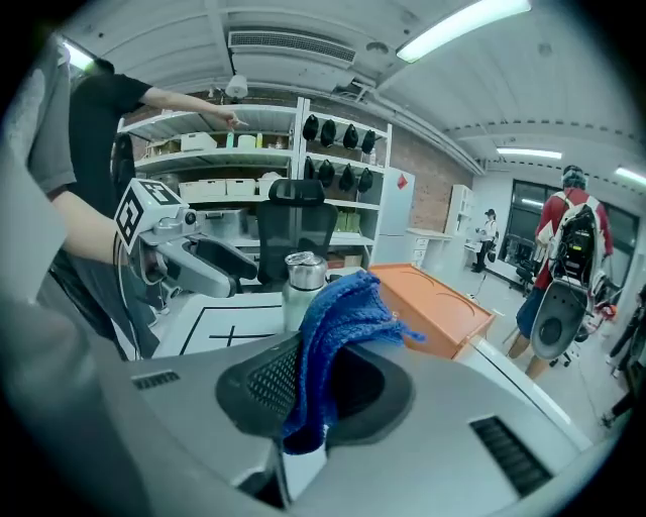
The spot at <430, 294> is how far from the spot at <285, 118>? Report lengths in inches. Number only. 73.5
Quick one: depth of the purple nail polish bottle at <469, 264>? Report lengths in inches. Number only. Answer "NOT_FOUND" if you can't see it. NOT_FOUND
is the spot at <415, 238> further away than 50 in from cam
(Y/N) Y.
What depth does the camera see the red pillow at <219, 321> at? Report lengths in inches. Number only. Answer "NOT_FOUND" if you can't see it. NOT_FOUND
